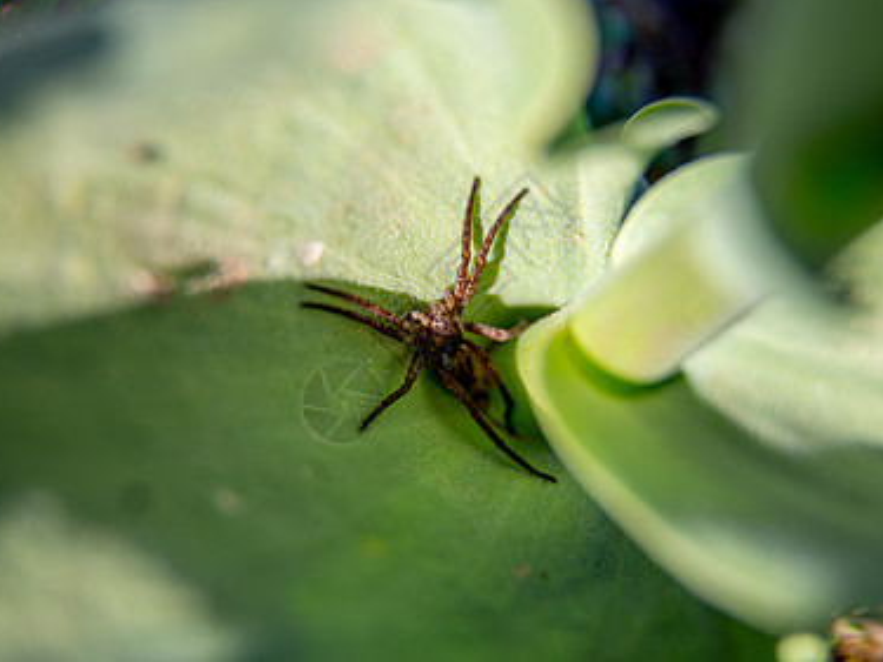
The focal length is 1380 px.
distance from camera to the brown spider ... 13.2 centimetres
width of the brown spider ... 2.1 centimetres
